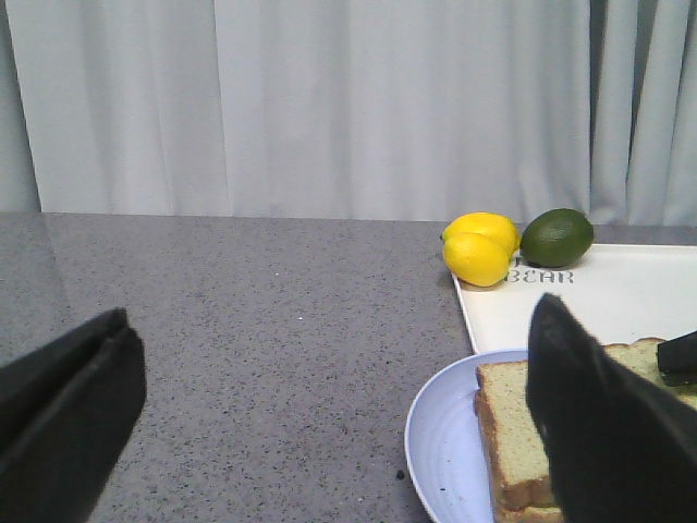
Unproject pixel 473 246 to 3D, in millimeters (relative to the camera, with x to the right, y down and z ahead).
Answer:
(132, 10, 571)

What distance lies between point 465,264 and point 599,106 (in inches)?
12.49

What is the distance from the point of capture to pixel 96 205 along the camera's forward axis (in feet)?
2.653

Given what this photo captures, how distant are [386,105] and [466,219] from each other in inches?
8.14

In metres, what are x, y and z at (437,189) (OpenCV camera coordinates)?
(0.128, -0.070, 0.775)

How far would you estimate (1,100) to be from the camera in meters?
0.746

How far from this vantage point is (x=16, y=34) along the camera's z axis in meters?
0.702

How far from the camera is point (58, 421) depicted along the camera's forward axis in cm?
7.3

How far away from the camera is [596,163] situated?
2.429 feet

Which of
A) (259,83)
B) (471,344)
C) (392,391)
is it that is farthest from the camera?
(259,83)

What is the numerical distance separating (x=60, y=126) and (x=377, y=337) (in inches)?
21.84

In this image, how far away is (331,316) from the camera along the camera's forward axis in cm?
54.9

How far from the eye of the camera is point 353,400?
1.426 feet

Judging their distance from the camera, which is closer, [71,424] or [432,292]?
[71,424]

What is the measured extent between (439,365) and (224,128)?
1.464 feet

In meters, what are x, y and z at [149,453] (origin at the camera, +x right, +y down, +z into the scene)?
(-0.142, 0.154, 0.383)

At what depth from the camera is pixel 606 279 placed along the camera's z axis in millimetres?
618

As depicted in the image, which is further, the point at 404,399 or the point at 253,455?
the point at 404,399

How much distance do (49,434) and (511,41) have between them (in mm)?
716

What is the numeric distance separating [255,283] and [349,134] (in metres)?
0.261

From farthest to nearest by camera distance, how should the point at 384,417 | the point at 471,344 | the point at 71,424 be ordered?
the point at 471,344 > the point at 384,417 > the point at 71,424

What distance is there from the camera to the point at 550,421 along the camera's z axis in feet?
0.304

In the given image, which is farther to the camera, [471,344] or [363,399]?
[471,344]
